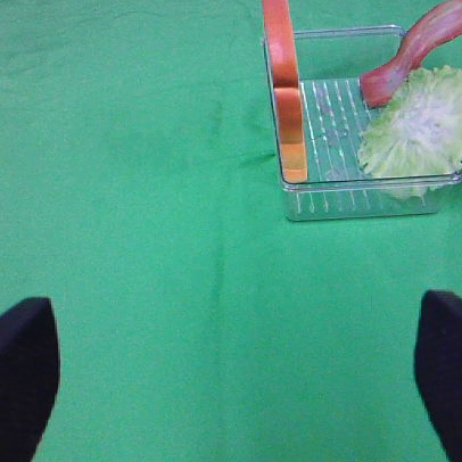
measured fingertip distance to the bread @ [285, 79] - 277 mm
